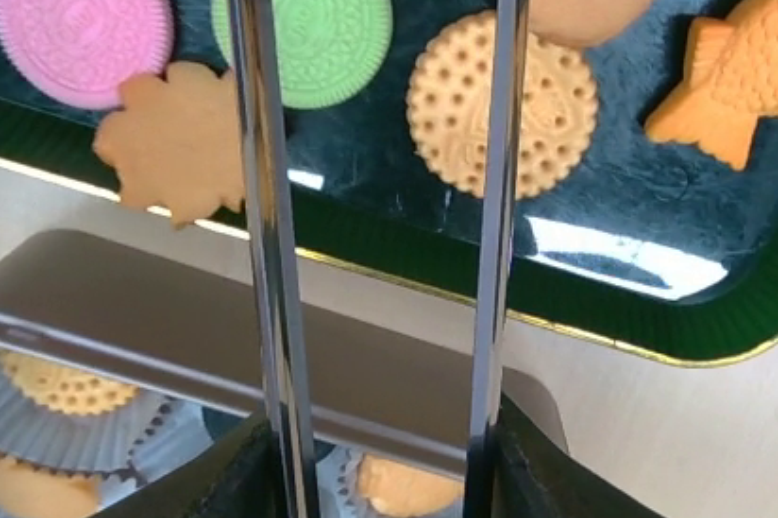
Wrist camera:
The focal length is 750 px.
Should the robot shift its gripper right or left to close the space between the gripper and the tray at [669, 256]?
Right.
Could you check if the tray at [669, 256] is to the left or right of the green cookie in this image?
Right.
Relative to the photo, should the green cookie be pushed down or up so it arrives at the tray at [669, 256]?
Down.
